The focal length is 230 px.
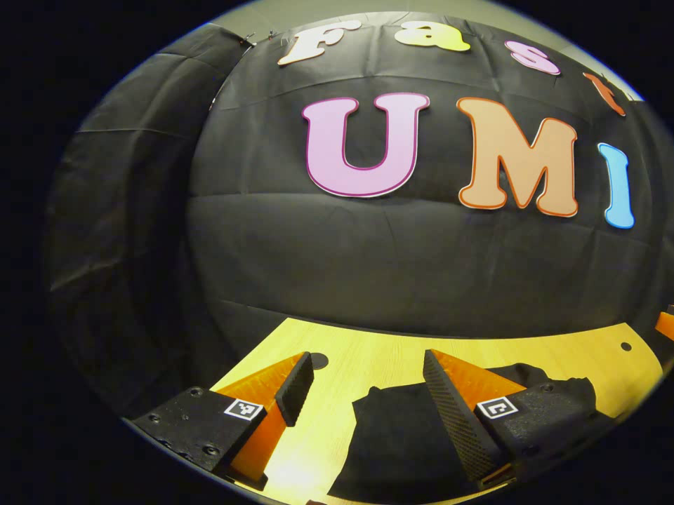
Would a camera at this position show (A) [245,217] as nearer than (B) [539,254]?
No

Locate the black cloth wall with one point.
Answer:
[411, 266]

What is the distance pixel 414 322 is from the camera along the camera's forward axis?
0.49m

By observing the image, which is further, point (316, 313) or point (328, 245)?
point (316, 313)

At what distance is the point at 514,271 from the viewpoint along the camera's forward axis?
0.38m

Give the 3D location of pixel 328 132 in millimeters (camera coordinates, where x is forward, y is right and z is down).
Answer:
(460, -32, -323)

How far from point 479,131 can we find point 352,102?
301 millimetres

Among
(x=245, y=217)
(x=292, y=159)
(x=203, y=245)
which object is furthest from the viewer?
(x=203, y=245)

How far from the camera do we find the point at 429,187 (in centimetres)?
40.5

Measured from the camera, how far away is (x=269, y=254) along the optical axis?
1.842 feet

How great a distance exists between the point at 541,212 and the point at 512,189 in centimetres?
9.5

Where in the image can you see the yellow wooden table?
(371, 358)

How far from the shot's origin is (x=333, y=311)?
1.793 feet

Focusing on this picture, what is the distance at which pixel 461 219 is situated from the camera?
39.5cm

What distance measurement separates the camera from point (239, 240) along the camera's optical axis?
1.913 ft

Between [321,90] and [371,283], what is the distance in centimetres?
59.0

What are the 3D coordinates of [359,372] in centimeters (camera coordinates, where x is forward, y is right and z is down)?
(35.8, 3.3, 25.3)

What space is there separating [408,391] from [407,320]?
0.767 ft

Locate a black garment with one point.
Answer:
[392, 435]

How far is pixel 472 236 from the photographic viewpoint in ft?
1.30
